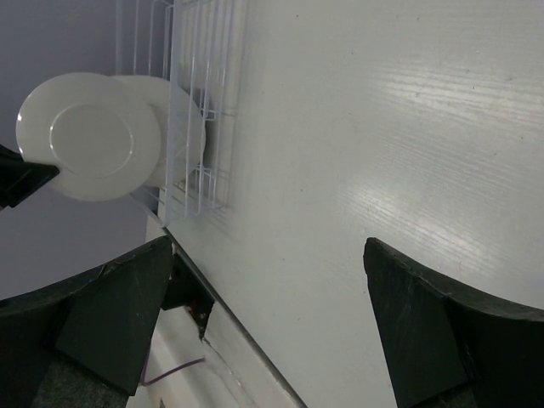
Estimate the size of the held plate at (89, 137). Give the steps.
Physical span ≈ 19.6 cm
Edges: (76, 198), (101, 74)
Span in the image = √((101 − 76)² + (198 − 74)²) = 126 px
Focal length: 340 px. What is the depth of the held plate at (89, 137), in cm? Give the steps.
Distance = focal length × physical span / span in the image = 340 × 19.6 / 126 = 52.9 cm
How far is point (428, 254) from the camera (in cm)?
31.0
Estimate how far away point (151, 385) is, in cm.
103.6
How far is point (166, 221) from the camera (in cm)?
53.1
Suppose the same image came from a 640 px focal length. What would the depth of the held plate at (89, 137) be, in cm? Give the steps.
Distance = focal length × physical span / span in the image = 640 × 19.6 / 126 = 99.6 cm
